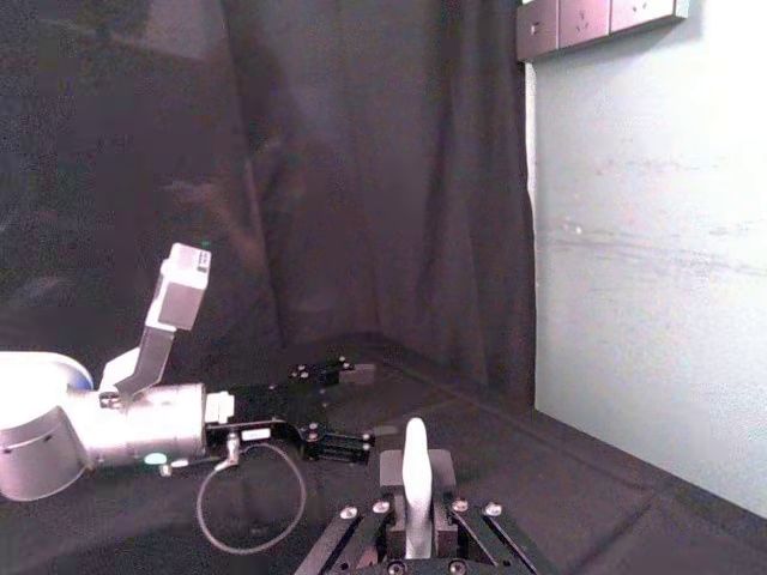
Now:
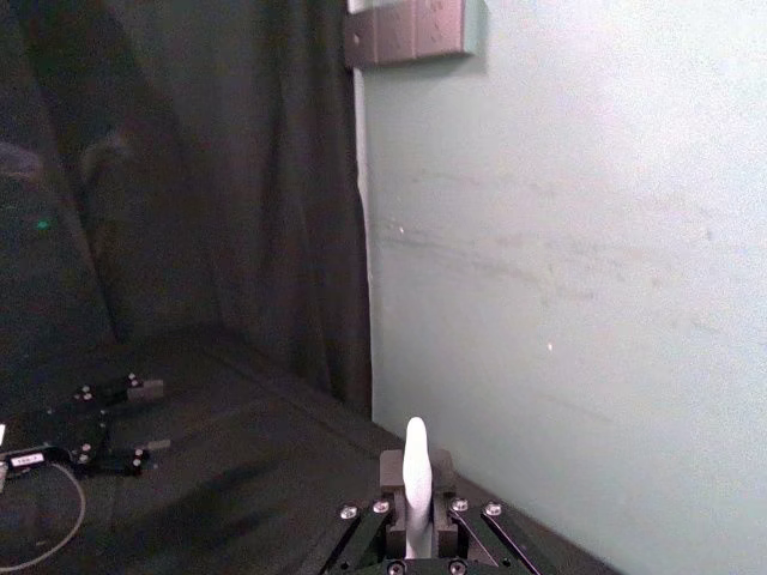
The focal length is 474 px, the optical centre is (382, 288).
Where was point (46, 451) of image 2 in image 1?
[274, 426]
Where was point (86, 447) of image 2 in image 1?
[313, 425]
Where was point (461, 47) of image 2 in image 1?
[673, 11]
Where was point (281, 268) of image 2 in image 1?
[442, 275]
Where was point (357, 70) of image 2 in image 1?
[528, 63]
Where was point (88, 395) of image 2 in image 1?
[304, 374]
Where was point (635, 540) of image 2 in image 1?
out of view
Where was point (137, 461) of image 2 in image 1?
[366, 446]
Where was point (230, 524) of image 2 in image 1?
hidden
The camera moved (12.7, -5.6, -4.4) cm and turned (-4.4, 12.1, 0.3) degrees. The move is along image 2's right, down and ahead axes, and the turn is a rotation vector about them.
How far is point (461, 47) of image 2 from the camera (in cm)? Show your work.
Match in image 1: (673, 11)
Lens distortion: small
Without the rotation = (673, 11) rotated by (4.4, -12.1, -0.3) degrees = (558, -10)
Shift in x = 558 − 461 = 97 px
Pixels from centre = 558 − 382 = 176 px
Depth = (focal length × move right − pixels from centre × move ahead) / shift = (474 × 12.7 − 176 × (-4.4)) / 97 = (6019.8 − (-774.4)) / 97 = 6794.2 / 97 = 70.0 cm
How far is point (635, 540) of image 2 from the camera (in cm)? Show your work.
Match in image 1: out of view, so can't triangulate
Depth ≈ 72.3 cm
